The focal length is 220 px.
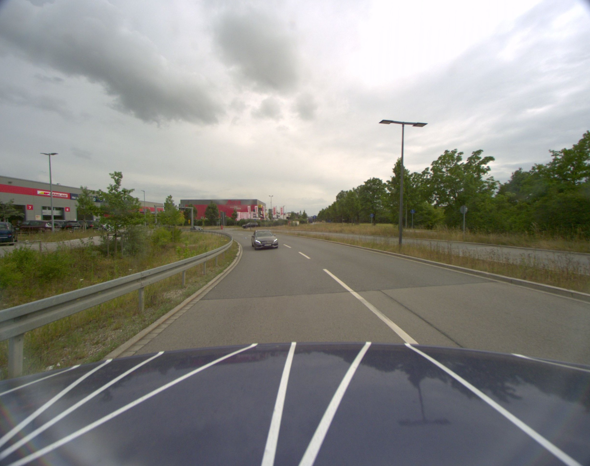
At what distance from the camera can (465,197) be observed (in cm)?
2099

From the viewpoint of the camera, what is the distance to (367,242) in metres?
17.0

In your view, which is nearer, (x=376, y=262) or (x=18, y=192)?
(x=376, y=262)

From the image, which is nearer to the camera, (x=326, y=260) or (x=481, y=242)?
(x=326, y=260)

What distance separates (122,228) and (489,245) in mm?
24466

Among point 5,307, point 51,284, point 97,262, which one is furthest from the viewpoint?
point 97,262

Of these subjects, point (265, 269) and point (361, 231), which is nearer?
point (265, 269)

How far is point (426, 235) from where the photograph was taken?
63.5ft

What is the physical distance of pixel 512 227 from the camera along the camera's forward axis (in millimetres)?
16598

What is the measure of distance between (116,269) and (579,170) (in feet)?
109

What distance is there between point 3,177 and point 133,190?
2869 centimetres

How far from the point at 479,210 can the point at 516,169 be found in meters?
33.3

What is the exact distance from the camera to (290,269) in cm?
913

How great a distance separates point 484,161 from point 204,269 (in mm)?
28416

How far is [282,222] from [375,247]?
6139 centimetres

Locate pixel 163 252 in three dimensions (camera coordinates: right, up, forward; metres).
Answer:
(-12.70, -1.86, 21.42)

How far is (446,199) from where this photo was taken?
2336 centimetres

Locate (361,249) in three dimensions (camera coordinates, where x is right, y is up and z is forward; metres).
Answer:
(4.17, -1.02, 13.81)

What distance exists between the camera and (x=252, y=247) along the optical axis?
64.4 feet

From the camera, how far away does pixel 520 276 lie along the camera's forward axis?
5816 mm

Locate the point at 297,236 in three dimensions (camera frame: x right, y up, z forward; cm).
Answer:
(34, -39, 2824)

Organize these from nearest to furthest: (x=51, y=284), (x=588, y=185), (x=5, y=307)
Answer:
(x=5, y=307) → (x=51, y=284) → (x=588, y=185)

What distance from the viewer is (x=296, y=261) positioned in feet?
37.0
